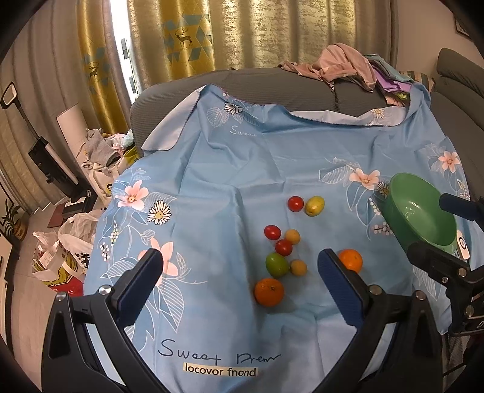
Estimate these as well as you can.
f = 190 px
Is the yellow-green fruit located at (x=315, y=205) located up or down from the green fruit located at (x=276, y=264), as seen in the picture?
up
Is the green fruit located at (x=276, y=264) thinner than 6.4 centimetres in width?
yes
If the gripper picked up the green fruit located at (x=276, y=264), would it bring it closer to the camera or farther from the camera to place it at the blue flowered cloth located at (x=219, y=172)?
farther
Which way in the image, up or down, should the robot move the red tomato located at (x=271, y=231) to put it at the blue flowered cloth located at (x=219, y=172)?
up
